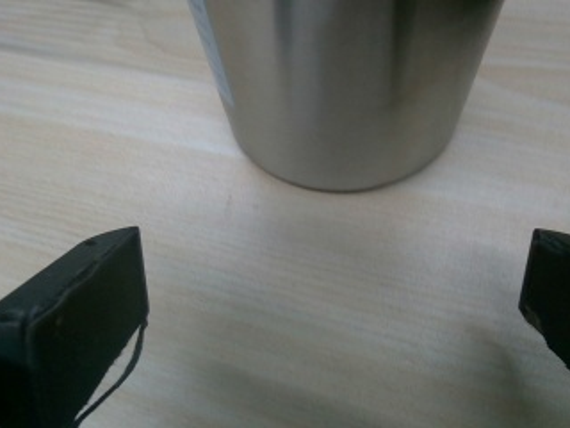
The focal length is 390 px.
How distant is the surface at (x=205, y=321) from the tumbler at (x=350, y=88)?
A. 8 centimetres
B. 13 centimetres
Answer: A
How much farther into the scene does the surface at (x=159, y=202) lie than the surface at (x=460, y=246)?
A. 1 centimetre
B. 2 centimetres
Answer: B
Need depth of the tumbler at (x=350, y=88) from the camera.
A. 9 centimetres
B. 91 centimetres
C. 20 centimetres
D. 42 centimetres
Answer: A
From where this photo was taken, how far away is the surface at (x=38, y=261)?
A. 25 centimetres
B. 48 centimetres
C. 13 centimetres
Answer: C
